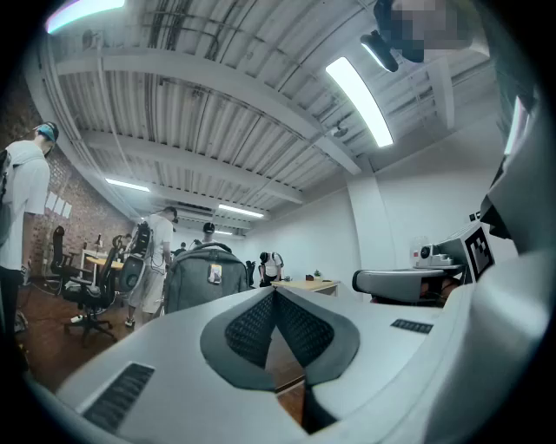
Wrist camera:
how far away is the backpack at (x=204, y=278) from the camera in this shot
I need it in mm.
372
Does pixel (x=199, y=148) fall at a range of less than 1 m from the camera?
Nope.
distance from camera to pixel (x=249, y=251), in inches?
215.0
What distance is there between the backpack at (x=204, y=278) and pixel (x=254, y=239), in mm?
5041
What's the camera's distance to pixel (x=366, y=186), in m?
2.028
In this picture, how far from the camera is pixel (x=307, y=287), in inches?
75.9
